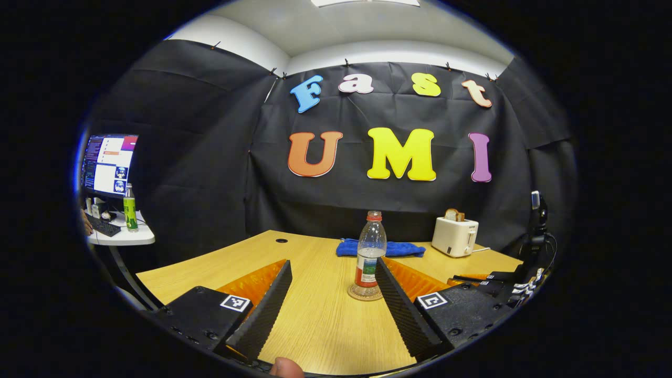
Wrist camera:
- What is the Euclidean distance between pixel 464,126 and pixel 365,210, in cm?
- approximately 80.3cm
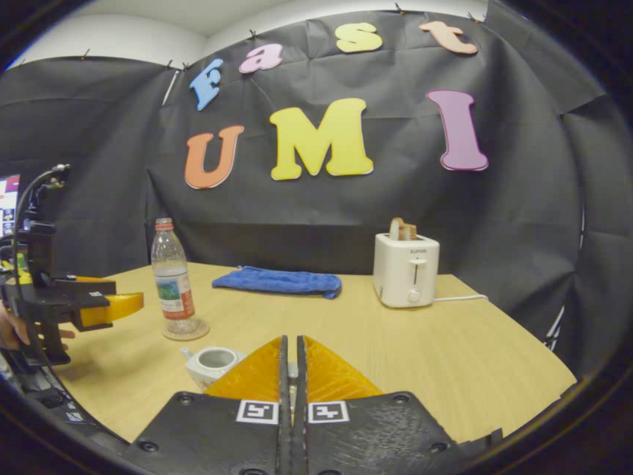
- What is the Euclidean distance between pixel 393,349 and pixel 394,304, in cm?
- approximately 16.1cm
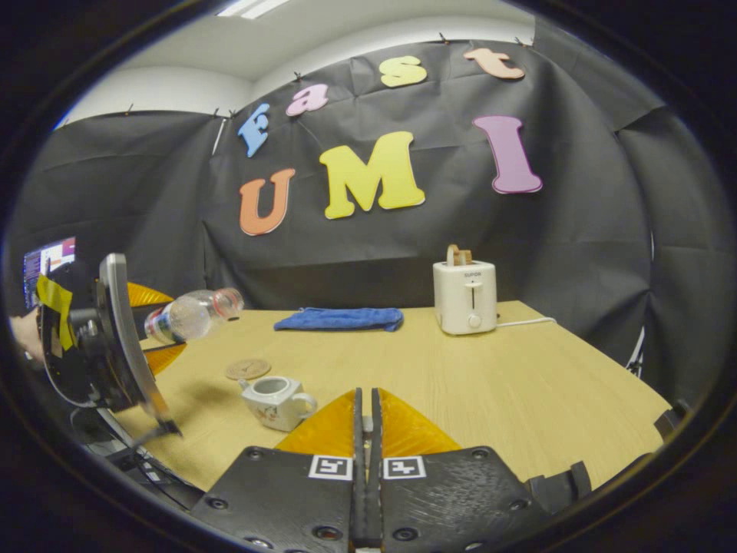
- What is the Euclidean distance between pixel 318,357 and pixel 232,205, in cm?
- approximately 98.1cm
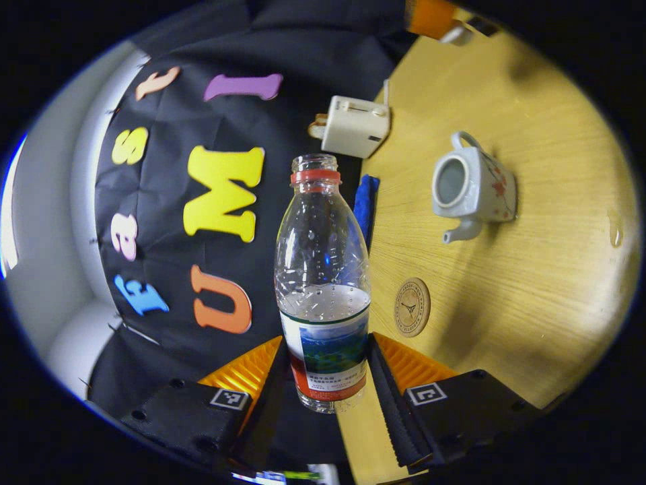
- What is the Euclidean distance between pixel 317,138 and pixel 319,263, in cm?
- approximately 63.6cm
